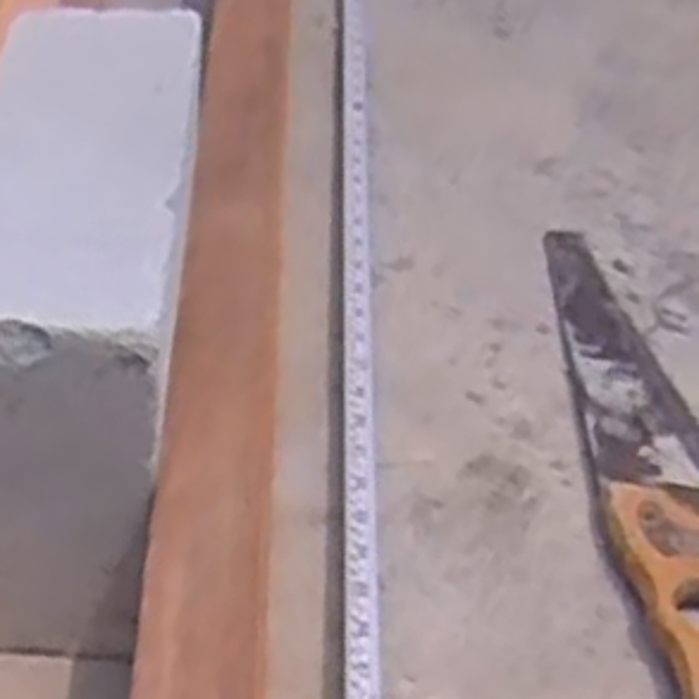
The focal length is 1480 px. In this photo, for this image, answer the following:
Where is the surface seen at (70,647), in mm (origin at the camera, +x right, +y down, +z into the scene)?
(-131, 141, 684)

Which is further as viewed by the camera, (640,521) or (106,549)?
(640,521)

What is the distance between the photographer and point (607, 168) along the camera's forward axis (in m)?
1.111

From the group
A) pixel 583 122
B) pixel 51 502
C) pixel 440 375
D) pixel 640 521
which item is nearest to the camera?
pixel 51 502

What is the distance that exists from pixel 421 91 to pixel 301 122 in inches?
3.96

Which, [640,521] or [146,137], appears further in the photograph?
[640,521]

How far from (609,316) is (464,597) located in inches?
10.50

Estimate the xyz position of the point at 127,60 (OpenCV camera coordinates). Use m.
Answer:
(-0.110, -0.142, 0.731)

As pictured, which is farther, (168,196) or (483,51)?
(483,51)

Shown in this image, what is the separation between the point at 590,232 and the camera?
1.034 meters

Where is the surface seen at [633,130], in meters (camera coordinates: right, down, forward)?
(0.214, -0.166, 1.162)

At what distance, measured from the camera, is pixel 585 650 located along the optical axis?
738mm

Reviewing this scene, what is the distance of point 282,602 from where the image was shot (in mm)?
738

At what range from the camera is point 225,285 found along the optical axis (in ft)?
2.366

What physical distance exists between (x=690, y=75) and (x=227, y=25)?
0.438m

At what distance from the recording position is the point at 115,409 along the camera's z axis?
590 mm

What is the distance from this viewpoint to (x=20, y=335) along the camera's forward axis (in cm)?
56.9

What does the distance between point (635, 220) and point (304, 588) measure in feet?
1.425

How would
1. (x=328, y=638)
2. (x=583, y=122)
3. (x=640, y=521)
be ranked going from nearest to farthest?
1. (x=328, y=638)
2. (x=640, y=521)
3. (x=583, y=122)

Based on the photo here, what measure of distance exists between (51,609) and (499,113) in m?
0.622

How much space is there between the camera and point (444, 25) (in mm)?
1263

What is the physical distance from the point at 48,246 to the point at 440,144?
54.2 centimetres

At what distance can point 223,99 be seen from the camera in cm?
90.3
